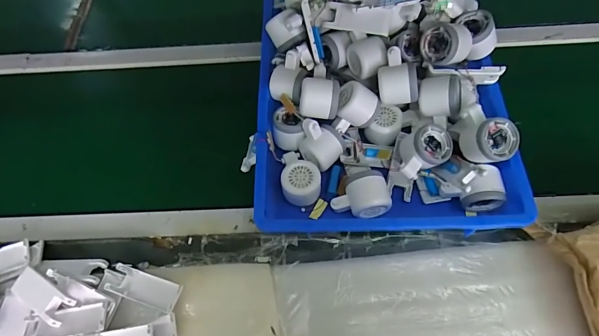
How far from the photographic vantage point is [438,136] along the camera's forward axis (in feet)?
1.710

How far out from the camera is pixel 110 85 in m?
0.717

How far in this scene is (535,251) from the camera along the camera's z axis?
488 millimetres

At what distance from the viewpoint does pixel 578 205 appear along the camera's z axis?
0.536 m

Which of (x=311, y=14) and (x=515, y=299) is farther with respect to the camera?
(x=311, y=14)

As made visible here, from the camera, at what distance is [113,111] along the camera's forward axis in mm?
723

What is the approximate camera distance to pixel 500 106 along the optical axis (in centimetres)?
53.9

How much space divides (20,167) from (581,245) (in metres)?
0.906

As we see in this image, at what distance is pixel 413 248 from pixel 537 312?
165 millimetres

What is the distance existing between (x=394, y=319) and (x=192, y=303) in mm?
272

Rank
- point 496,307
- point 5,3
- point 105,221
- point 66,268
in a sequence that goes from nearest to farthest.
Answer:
point 496,307, point 66,268, point 105,221, point 5,3

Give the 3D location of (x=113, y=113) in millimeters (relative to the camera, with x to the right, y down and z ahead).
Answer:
(-369, -108, 724)

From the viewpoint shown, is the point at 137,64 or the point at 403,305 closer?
the point at 403,305

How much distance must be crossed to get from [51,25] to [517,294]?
1.152 meters

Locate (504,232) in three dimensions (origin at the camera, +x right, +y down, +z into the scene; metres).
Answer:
(0.294, 0.093, 0.523)

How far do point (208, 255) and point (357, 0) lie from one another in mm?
443

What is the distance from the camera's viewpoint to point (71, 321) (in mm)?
479

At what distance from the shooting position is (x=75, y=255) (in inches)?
21.06

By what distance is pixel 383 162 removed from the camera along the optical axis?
55.5 cm

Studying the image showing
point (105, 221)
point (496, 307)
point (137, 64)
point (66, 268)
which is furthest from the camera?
point (137, 64)

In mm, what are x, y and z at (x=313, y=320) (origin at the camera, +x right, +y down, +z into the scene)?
(18, 203, 486)

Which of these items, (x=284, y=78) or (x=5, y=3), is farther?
(x=5, y=3)

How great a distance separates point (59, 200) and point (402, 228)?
0.632m
